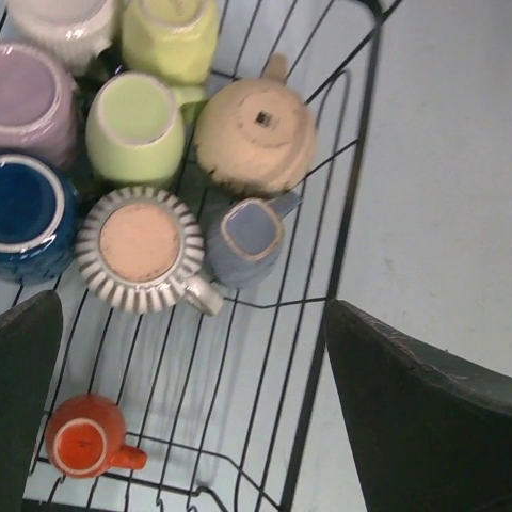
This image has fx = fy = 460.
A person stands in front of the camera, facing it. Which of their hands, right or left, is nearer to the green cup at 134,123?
right

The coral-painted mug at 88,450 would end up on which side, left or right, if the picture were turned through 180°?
right

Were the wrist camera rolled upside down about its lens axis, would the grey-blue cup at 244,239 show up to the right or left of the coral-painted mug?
left

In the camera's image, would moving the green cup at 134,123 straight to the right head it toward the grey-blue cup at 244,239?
yes

